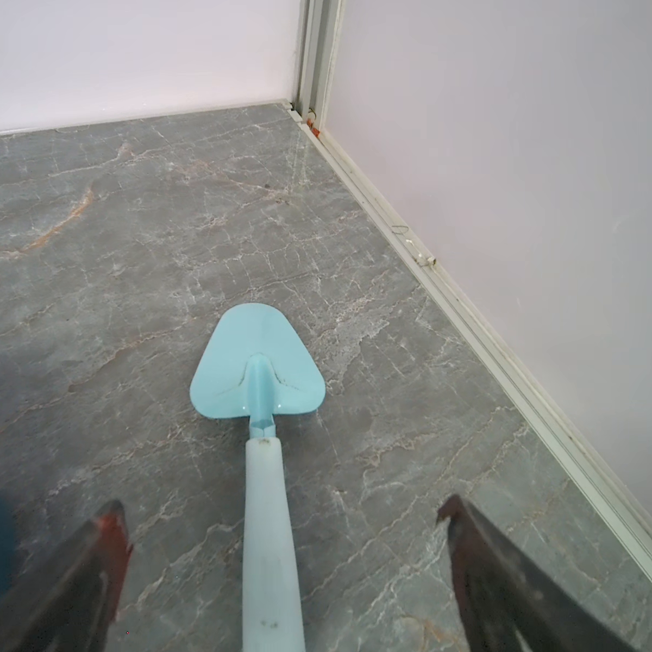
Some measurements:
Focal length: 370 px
remaining end effector advance to the pale blue trowel (centimeters)? Answer: 9.7
is the gripper right of the pale blue trowel
Yes or no? Answer: Yes
